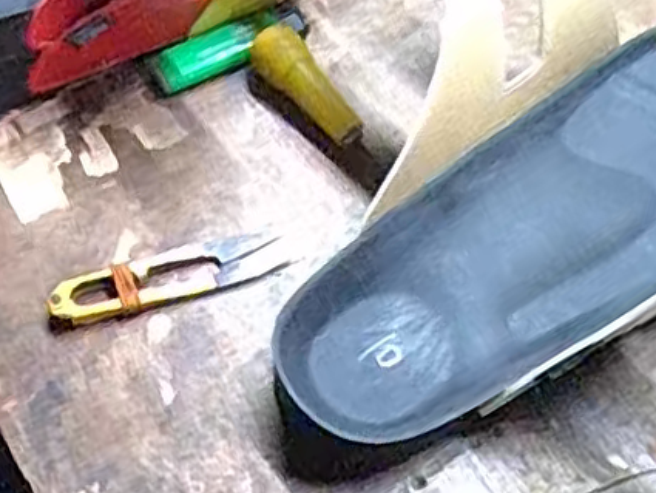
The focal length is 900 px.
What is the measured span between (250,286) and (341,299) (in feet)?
0.15

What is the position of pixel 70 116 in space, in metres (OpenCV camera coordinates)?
(-0.126, -0.063, 0.433)

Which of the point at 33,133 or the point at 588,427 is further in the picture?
the point at 33,133

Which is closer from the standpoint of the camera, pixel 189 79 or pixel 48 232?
pixel 48 232

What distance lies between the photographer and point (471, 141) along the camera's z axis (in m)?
0.38

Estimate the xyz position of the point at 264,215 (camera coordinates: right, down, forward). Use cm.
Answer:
(-2.9, -1.4, 40.6)

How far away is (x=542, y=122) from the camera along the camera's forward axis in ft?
1.36

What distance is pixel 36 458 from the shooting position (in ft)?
1.12

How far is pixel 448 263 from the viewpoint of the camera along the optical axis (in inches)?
14.57

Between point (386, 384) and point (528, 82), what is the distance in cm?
14.8

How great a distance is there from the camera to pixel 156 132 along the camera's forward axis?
432mm

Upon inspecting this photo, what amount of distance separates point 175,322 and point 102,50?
0.14m

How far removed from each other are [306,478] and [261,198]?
0.13 m

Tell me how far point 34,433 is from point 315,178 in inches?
6.65

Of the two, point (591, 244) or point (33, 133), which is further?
point (33, 133)

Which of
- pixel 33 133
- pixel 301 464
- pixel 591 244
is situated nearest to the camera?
pixel 301 464

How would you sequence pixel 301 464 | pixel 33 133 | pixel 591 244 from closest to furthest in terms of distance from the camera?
1. pixel 301 464
2. pixel 591 244
3. pixel 33 133

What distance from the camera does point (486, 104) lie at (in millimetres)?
381

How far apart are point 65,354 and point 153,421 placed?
0.05m

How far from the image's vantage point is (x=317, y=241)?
40.3 centimetres

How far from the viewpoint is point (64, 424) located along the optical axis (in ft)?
1.15

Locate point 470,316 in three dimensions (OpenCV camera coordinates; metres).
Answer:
(0.056, 0.028, 0.364)

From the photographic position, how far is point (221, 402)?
1.173 ft
